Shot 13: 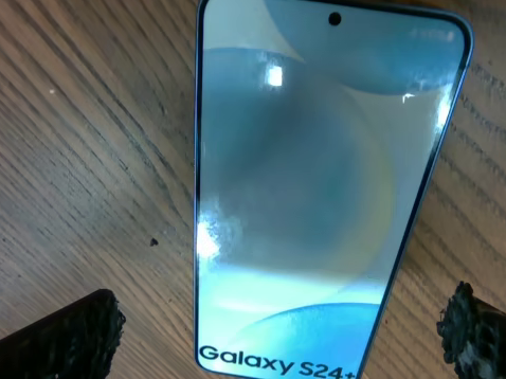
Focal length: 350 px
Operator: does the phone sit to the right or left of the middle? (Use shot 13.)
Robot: Right.
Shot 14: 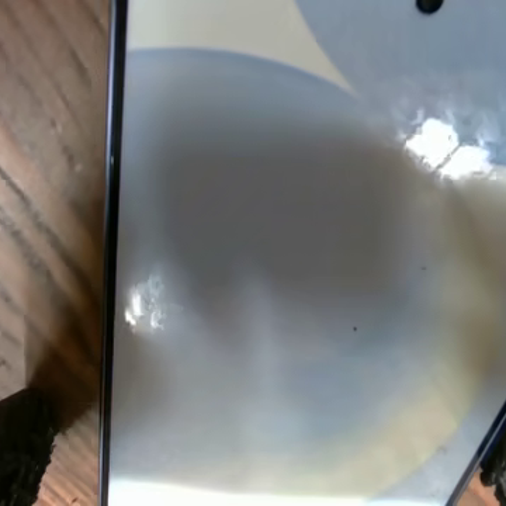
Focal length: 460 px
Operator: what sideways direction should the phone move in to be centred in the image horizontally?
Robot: Left.
